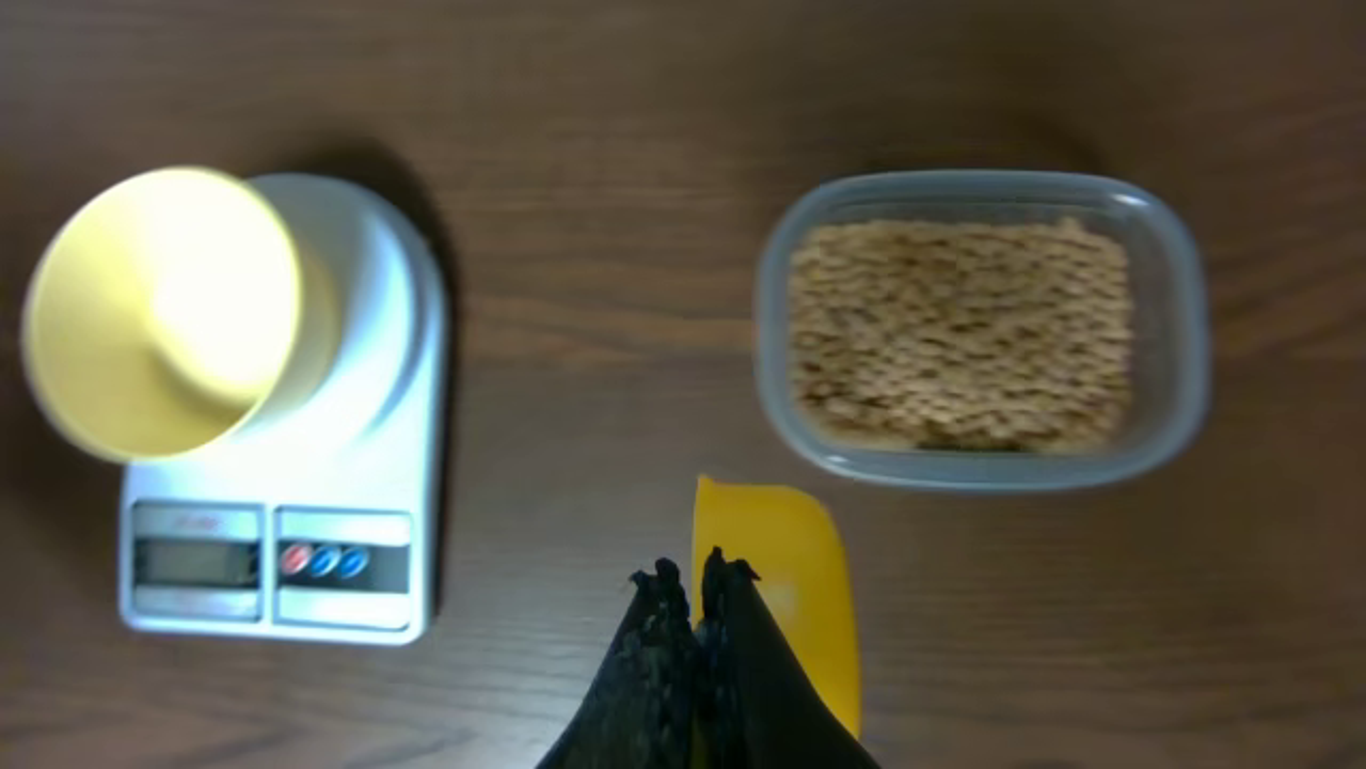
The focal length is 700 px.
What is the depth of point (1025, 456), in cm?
25.9
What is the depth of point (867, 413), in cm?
27.7
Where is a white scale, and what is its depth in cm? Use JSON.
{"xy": [278, 530], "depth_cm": 32.4}
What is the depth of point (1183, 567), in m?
0.308
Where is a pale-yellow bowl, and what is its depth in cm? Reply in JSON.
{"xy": [178, 306], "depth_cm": 32.1}
